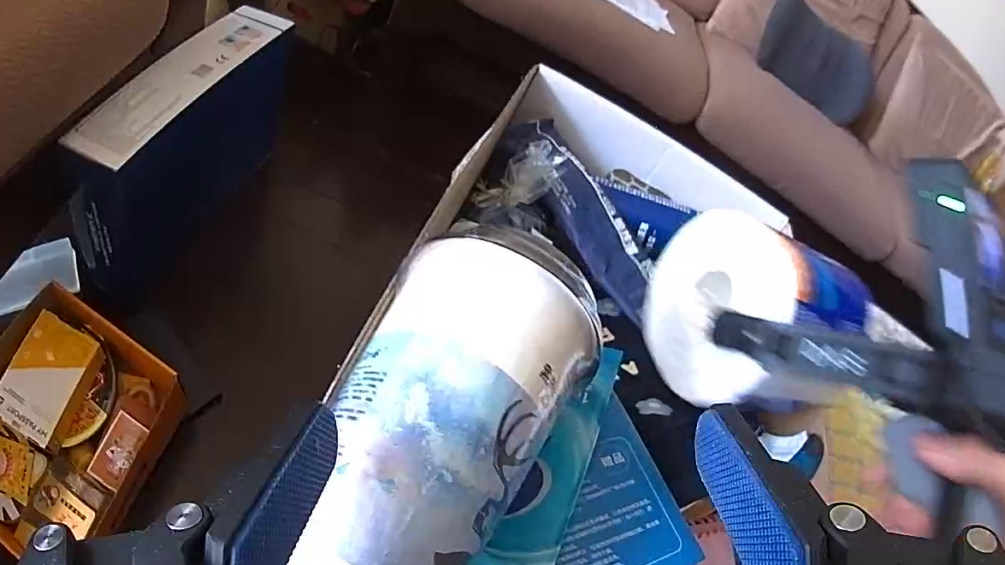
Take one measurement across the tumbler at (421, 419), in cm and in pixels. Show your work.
Real size ≈ 6.1 cm
Edge pixels: (346, 373), (522, 481)
Size in the image = √((522 - 346)² + (481 - 373)²) = 206 px
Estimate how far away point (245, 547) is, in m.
0.065
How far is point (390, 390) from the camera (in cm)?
13.9
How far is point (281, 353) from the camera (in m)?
0.691
